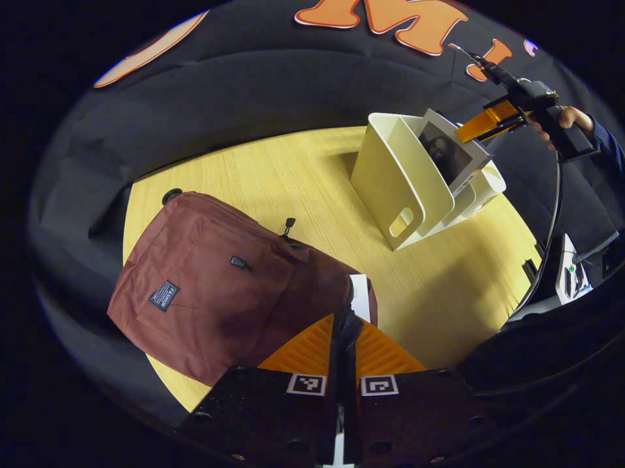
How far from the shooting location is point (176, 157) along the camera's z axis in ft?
1.365

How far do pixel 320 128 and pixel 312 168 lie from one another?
208 mm

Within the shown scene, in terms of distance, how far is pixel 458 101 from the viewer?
1.392ft

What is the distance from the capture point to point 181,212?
27.5 cm

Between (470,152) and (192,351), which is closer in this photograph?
(192,351)

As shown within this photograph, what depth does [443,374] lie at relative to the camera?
2.11 inches

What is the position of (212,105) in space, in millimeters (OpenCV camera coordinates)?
(-213, -293, 311)

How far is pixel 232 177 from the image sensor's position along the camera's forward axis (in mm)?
451

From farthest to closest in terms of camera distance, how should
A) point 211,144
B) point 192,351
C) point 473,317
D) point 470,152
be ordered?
1. point 211,144
2. point 473,317
3. point 470,152
4. point 192,351

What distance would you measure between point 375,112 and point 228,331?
2.300 ft

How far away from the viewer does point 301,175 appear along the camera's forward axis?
0.471 m

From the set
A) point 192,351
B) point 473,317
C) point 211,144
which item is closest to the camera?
point 192,351

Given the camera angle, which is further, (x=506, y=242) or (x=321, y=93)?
(x=506, y=242)

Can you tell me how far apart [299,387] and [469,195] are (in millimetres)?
477

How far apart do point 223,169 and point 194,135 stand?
129 millimetres

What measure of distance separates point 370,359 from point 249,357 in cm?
22.2

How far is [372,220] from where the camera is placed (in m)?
0.430

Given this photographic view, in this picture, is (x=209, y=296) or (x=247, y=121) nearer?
(x=209, y=296)

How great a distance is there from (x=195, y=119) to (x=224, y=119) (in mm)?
70

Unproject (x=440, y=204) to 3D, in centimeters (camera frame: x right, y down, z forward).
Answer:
(24.3, -6.7, 34.2)

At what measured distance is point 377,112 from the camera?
513mm

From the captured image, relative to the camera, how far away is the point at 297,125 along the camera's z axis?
496 millimetres

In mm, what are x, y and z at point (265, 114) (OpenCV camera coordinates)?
(-119, -316, 403)
